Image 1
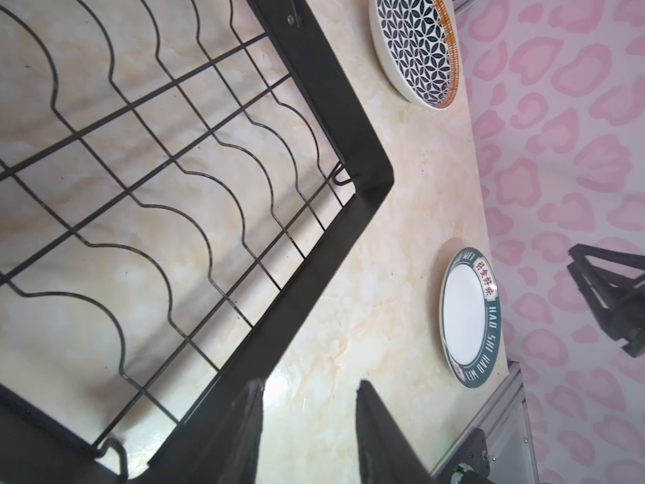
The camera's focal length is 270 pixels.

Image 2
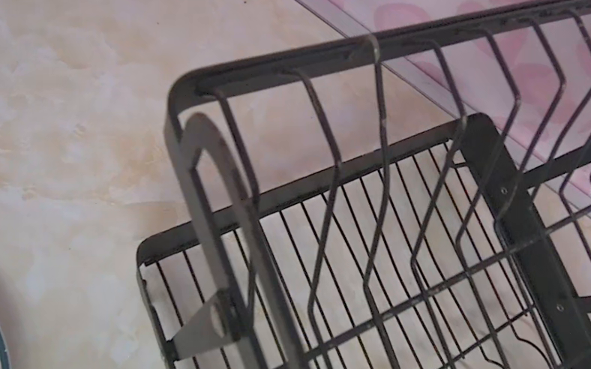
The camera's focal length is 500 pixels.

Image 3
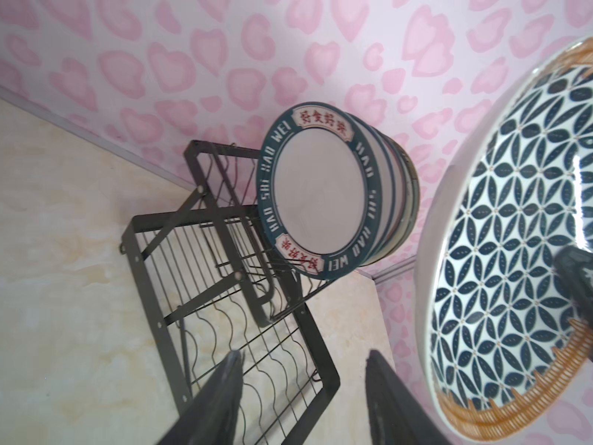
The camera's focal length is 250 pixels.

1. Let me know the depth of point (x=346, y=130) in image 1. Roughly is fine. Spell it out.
Two hundred fifty-three millimetres
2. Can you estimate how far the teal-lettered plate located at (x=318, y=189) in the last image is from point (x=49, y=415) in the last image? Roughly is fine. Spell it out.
Three hundred eighty-seven millimetres
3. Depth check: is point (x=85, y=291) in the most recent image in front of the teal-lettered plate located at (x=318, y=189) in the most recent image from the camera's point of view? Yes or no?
No
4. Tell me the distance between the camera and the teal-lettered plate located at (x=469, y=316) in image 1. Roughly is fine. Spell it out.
Four hundred seventy-four millimetres
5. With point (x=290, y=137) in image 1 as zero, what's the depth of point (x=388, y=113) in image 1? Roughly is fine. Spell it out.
One hundred twenty-three millimetres
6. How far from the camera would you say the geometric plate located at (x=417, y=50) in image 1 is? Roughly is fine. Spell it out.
Four hundred eighteen millimetres
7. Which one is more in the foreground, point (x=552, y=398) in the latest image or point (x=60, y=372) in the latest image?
Point (x=552, y=398) in the latest image
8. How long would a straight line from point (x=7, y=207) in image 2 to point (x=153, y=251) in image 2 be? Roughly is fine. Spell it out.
Ninety-three millimetres
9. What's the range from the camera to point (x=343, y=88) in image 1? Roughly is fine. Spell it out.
Two hundred thirty millimetres
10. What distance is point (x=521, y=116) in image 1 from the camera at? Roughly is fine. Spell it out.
Five hundred forty-eight millimetres
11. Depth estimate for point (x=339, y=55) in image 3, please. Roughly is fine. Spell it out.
Four hundred eighteen millimetres
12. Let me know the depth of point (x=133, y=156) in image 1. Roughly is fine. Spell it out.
One hundred seventy millimetres
